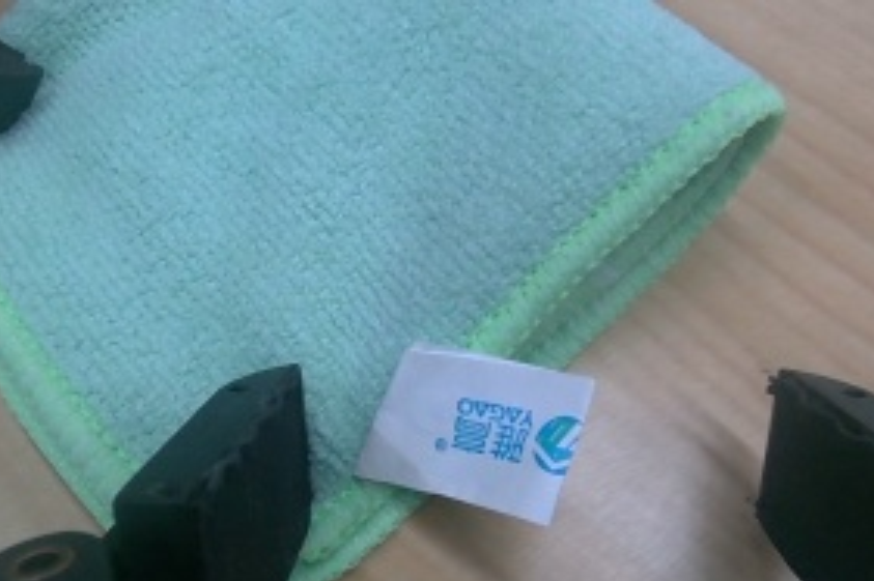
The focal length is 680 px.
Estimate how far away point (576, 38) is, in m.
0.108
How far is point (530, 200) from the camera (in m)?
0.105
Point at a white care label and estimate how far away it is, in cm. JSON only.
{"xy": [477, 430], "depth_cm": 8.8}
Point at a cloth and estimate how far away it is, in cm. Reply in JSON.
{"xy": [312, 181], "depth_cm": 11.6}
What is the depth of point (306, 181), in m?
0.113
